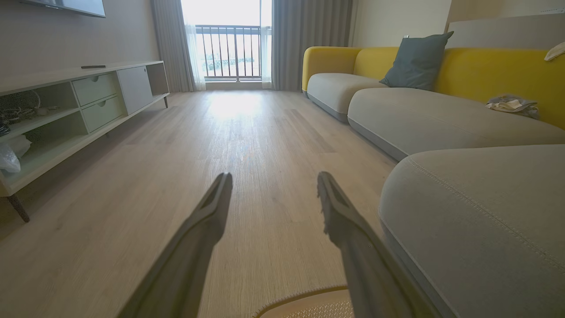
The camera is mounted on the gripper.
Query: Depth-wise, how much farther is pixel (435, 88) than pixel (516, 165)?
A. 108 cm
B. 226 cm
C. 473 cm
D. 989 cm
Result: A
Query: Depth-wise, how much farther is pixel (232, 98) than pixel (468, 247)?
A. 126 cm
B. 32 cm
C. 249 cm
D. 64 cm
Result: C
Query: Depth-wise, how much farther is pixel (39, 130) than pixel (336, 295)?
A. 62 cm
B. 118 cm
Result: A
Query: Give me the range from the camera to pixel (51, 141).
A. 107 cm
B. 158 cm
C. 234 cm
D. 73 cm
Result: A
Query: What's the length of the vector from pixel (336, 295) to pixel (468, 247)?
A. 66 cm
B. 44 cm
C. 19 cm
D. 29 cm
Result: D
